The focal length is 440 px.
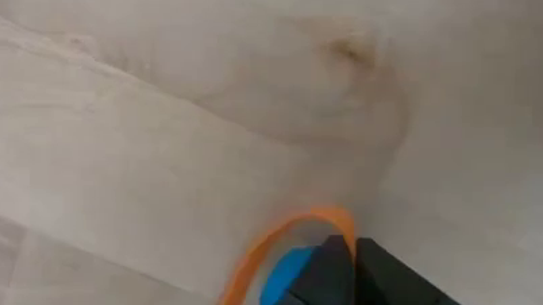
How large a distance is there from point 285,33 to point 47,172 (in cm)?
6.7

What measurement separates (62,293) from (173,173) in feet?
0.151

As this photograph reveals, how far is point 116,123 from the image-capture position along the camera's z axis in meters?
0.107

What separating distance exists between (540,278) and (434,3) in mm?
78

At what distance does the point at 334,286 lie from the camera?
74mm

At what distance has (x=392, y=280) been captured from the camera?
0.077 metres

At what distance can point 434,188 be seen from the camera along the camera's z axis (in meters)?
0.106

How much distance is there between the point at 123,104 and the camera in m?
0.106

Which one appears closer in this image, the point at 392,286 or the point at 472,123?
the point at 392,286

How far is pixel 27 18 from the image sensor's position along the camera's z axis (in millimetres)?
103

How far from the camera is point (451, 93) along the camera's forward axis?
0.101m

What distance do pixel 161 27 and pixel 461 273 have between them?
9.7 centimetres

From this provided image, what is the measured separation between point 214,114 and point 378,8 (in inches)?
1.76

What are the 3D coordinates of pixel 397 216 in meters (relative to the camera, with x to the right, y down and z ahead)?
(0.032, 0.016, 0.108)

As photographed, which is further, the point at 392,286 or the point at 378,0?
the point at 378,0

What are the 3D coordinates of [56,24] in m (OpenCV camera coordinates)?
(-0.047, -0.028, 0.103)

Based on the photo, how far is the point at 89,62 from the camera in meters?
0.104

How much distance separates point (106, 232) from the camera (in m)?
0.114

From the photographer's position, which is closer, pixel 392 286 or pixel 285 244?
pixel 392 286

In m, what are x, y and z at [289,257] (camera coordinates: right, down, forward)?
(0.005, 0.027, 0.111)
